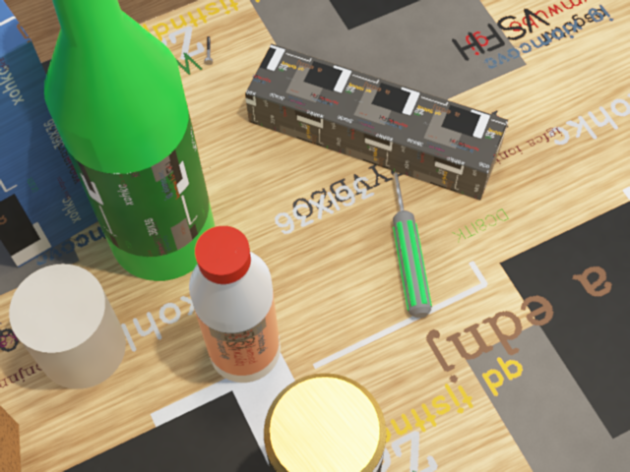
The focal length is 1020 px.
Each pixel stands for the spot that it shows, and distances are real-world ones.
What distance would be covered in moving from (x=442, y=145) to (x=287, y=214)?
0.122 meters

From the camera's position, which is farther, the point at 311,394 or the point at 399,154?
the point at 399,154

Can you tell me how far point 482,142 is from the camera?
2.360 feet

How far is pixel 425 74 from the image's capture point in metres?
0.795

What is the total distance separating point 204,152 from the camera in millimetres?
766

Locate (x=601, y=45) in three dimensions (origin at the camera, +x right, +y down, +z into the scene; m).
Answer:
(0.226, -0.150, 0.804)

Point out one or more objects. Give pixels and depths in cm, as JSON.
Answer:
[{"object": "bottle", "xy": [234, 306], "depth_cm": 58.0}, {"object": "screwdriver", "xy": [410, 260], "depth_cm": 70.5}, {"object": "cylinder", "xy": [68, 325], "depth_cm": 63.0}, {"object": "box", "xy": [376, 121], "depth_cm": 72.9}]

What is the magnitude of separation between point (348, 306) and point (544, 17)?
29.6cm

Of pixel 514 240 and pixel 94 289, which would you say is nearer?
pixel 94 289

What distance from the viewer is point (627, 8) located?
2.691 feet

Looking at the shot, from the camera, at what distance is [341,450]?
1.768ft

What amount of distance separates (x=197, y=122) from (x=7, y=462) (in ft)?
0.947

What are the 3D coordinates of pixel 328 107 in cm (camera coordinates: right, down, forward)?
(1.0, -9.2, 73.5)

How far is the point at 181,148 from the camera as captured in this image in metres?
0.601

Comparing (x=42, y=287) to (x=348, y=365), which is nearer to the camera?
(x=42, y=287)

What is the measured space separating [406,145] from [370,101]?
0.044 m

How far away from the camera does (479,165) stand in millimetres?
711

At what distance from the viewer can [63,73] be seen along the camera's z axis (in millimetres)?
535
